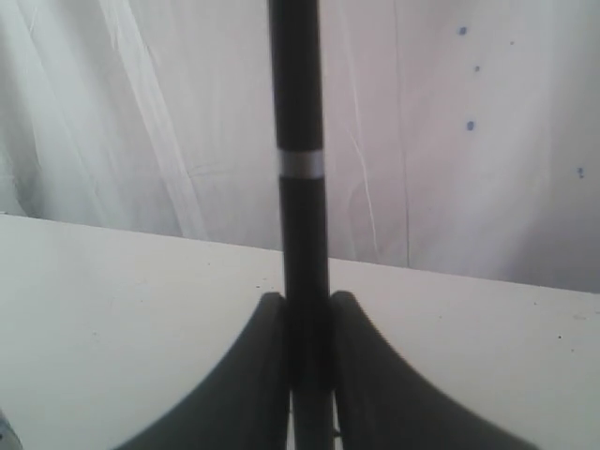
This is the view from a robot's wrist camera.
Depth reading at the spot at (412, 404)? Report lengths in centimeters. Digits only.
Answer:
6.9
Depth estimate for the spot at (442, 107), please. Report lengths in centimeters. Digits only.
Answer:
53.7
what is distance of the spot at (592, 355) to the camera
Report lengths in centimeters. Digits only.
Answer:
38.7
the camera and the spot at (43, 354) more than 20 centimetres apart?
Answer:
Yes.
